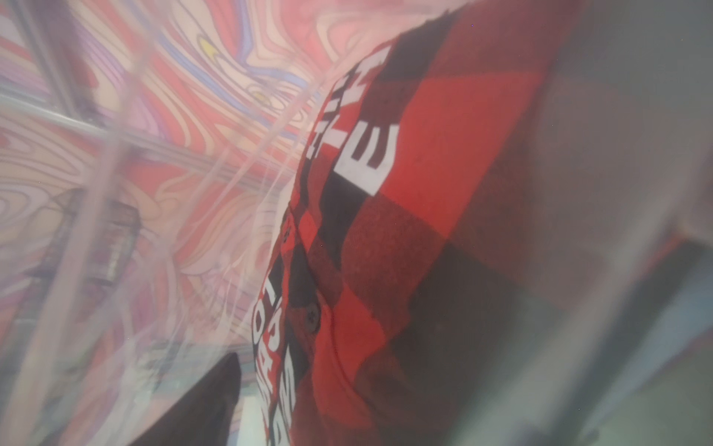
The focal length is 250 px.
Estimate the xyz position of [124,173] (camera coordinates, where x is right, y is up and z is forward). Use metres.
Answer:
(-0.504, 0.105, 0.569)

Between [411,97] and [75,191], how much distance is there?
70.6 cm

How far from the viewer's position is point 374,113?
0.123 m

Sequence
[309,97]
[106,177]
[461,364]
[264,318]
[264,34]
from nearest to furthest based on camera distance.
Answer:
[461,364] → [264,318] → [264,34] → [309,97] → [106,177]

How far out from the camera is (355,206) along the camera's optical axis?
0.109 meters

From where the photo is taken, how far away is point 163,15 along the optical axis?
378mm

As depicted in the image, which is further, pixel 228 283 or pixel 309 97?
pixel 228 283

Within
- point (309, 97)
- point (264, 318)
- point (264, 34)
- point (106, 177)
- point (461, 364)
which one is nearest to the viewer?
point (461, 364)

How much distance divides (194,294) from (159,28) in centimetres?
48.4

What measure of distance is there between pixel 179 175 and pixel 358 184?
680mm

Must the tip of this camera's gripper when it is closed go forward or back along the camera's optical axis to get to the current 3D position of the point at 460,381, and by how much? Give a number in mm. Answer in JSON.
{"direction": "back", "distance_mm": 31}

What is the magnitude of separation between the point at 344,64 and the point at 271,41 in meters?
0.118

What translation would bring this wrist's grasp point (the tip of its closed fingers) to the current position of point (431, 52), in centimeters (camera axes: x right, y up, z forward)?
(3.3, 11.3, 0.3)

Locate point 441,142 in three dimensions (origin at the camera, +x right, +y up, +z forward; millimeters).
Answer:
(30, 23, 78)

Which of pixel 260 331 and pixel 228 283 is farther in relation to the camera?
pixel 228 283

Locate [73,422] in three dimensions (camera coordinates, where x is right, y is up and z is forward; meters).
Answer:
(-0.475, -0.324, 0.434)

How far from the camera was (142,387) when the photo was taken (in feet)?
1.214

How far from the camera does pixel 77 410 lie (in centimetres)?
44.1

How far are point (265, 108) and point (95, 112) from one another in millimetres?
388

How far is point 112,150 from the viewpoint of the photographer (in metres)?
0.558

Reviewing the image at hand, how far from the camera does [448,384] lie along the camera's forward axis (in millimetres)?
66

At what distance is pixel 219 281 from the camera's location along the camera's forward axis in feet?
2.021

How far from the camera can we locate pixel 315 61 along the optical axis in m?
0.408

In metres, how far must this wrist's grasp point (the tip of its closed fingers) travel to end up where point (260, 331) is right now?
0.159

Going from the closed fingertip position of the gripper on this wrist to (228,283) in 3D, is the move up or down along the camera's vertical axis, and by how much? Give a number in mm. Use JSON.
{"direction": "down", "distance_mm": 91}

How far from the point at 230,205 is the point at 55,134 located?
36.1 centimetres
